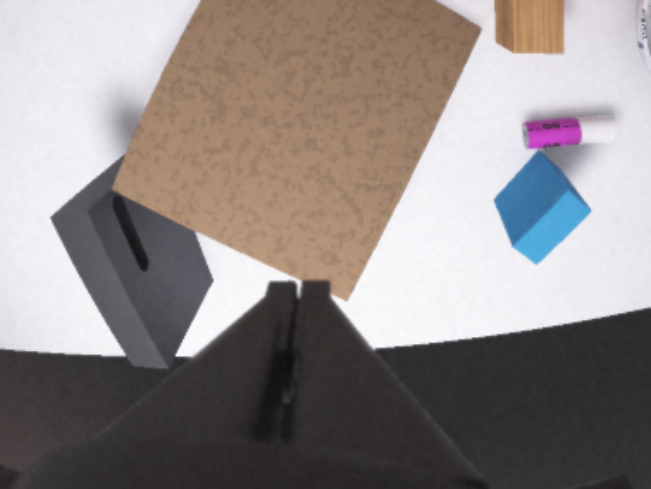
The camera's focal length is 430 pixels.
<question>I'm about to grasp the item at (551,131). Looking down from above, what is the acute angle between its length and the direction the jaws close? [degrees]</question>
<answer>About 11°.</answer>
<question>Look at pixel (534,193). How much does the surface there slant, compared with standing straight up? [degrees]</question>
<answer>About 0°.</answer>
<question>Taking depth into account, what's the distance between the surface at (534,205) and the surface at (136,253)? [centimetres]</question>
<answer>About 26.1 centimetres.</answer>
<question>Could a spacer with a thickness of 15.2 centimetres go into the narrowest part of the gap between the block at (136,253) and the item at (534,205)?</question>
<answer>Yes.</answer>
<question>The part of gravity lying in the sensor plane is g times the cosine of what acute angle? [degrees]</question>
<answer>About 55°.</answer>
